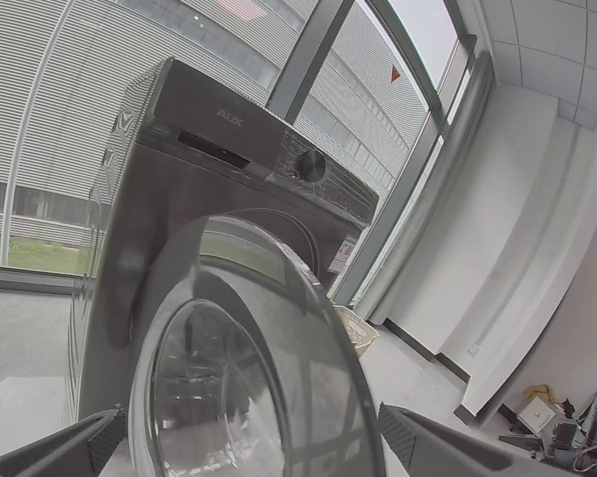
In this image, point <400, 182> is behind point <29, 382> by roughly 1.89 m.
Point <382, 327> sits 2.68 m from the camera.
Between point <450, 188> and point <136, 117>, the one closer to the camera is point <136, 117>.
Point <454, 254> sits 2.45 m from the camera.
